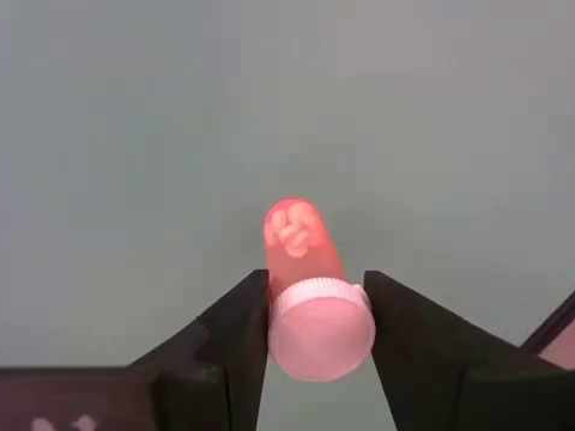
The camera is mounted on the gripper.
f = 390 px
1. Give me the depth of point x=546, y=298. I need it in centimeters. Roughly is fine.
20 centimetres
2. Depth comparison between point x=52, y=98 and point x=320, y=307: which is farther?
point x=52, y=98
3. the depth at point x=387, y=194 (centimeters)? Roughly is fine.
17 centimetres
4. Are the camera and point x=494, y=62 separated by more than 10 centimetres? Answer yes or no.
yes
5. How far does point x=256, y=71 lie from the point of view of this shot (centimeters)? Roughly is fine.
15 centimetres
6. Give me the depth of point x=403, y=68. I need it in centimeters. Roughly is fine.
16 centimetres
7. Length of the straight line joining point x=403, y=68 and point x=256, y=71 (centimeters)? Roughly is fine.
6 centimetres
